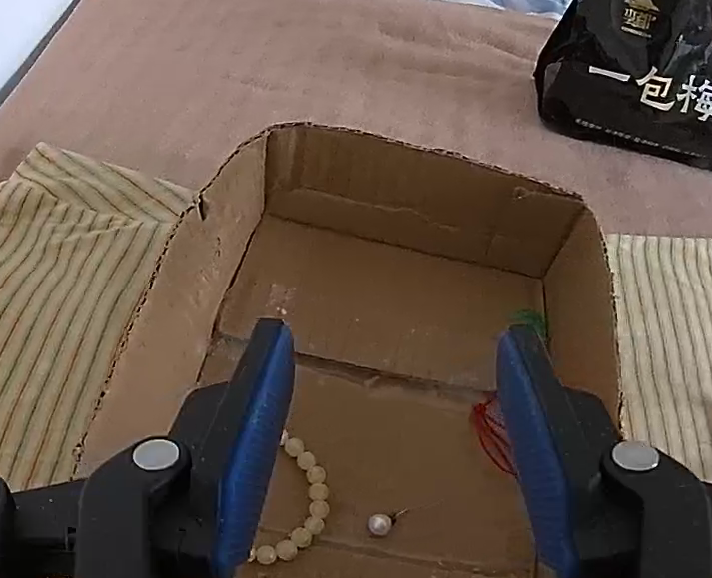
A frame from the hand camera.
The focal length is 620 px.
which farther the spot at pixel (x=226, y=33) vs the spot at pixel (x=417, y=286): spot at pixel (x=226, y=33)
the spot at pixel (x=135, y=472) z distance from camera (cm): 7.8
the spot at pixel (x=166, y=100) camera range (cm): 38.1
